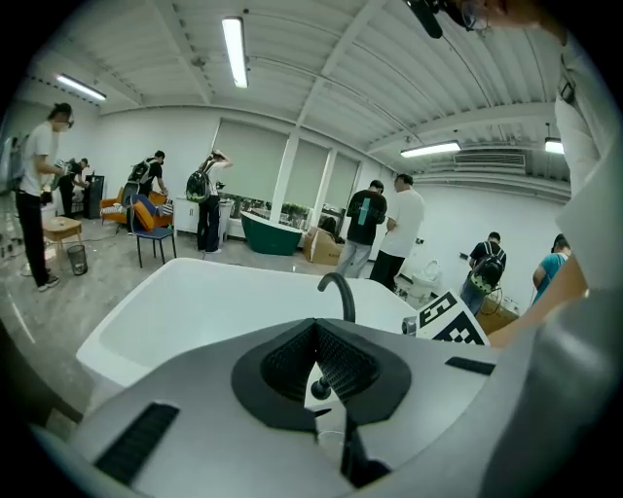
Does the camera see the surface at [348, 152] from a shorter distance than the surface at [345, 125]? Yes or no? no
Say how far the surface at [348, 152] is from the surface at [221, 179]. (in m) Round it. Leave out the unit. 2.9
Give the depth of the surface at [306, 154] relative to the camera. (in m) Round it. Leave out the unit. 2.9
What is the Euclidean distance between the surface at [193, 144] and the surface at [345, 125]? (in m) Round it. Leave out the unit. 3.1
camera to the surface at [193, 144] distance pls
(in m) Round it. Leave out the unit. 2.1
